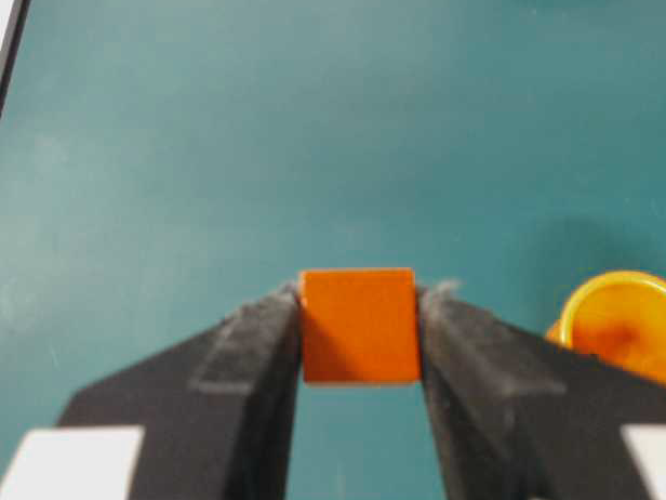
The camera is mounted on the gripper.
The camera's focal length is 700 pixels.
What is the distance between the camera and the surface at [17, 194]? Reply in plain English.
The surface at [17, 194] sits about 348 millimeters away.
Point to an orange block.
[360, 327]
